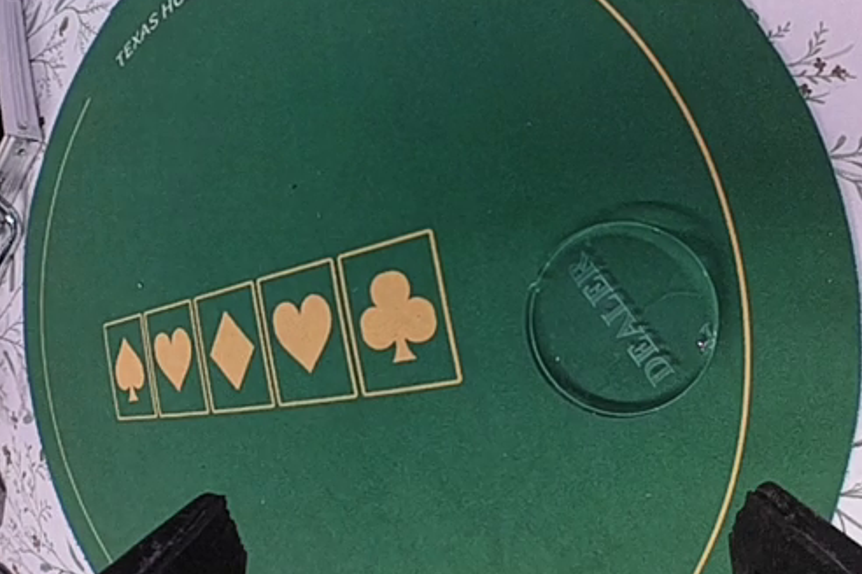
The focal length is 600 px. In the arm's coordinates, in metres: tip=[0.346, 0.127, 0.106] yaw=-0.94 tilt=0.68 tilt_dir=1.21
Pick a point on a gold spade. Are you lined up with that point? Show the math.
Gold spade: pixel (128, 368)
Where the gripper would land if lowered vertically: (606, 420)
Error right in the image ≈ -0.254 m
Error up in the image ≈ 0.001 m
Image right, in the arm's axes = (cos(yaw), sin(yaw)) = (cos(-0.94), sin(-0.94)) = (0.590, -0.808)
Image up, in the arm's axes = (-sin(yaw), cos(yaw)) = (0.808, 0.590)
Move = error right * image right + error up * image up = -0.254 * (0.590, -0.808) + 0.001 * (0.808, 0.590) = (-0.149, 0.206) m
New position = tip + move = (0.346, 0.127) + (-0.149, 0.206) = (0.197, 0.333) m
Length of the move = sqrt((-0.149)^2 + 0.206^2) = 0.254 m
Lined up (within 0.02 m)? 0.254 >= 0.02, so no
